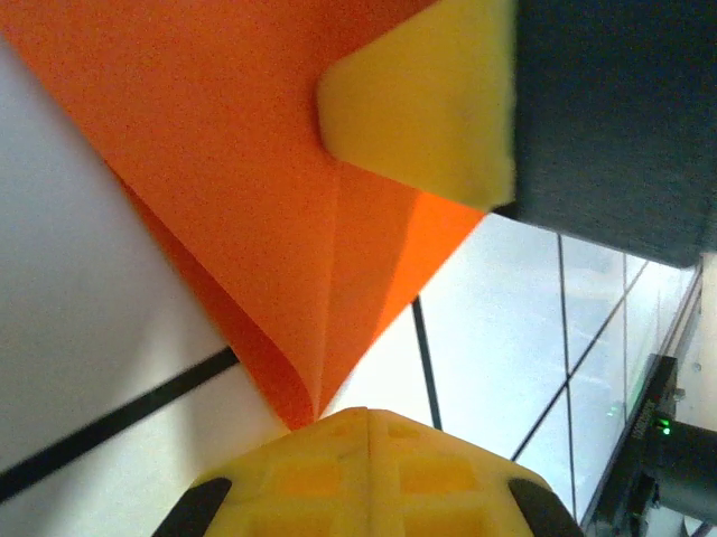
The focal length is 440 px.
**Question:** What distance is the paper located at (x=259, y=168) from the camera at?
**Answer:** Approximately 79 mm.

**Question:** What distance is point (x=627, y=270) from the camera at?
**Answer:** Approximately 275 mm.

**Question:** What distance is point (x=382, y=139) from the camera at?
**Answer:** Approximately 76 mm.

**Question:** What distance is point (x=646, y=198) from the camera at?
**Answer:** Approximately 66 mm.

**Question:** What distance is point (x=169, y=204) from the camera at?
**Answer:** Approximately 68 mm.

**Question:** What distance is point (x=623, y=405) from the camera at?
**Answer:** Approximately 300 mm.

